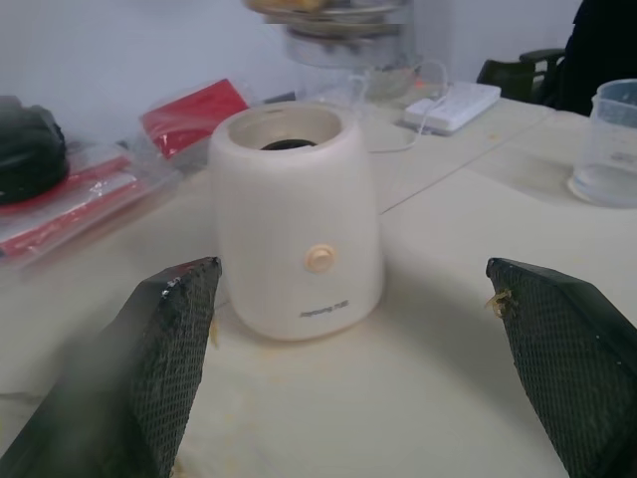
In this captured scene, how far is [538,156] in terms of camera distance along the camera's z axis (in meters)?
0.508

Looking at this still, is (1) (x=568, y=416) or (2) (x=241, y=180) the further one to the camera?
(2) (x=241, y=180)

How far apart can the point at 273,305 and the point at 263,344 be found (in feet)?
0.144

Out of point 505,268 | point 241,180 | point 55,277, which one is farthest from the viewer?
point 55,277

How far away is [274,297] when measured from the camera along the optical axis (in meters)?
0.275

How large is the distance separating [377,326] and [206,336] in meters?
0.241

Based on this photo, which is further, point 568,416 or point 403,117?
point 403,117

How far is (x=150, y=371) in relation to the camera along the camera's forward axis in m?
0.059

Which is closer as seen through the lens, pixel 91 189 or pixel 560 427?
pixel 560 427

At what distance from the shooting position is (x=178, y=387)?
6.9 cm

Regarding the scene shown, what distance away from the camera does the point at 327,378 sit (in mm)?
275

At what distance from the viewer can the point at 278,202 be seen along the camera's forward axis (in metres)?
0.239

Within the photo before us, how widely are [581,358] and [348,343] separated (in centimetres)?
24.3

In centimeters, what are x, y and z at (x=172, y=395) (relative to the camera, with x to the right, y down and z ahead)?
(-2.5, 2.7, 6.6)

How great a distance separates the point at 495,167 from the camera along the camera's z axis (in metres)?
0.494

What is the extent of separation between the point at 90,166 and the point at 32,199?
0.084 metres

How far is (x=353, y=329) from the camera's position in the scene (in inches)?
12.20

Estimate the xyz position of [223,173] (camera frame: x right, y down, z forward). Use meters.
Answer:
(-0.059, -0.043, 0.244)

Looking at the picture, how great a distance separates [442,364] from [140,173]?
1.357 feet

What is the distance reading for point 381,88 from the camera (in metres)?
0.696

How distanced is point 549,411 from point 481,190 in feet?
1.373

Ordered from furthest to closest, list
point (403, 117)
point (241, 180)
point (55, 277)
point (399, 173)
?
point (403, 117) > point (399, 173) > point (55, 277) > point (241, 180)

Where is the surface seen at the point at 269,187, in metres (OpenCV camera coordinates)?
(-0.029, -0.033, 0.235)
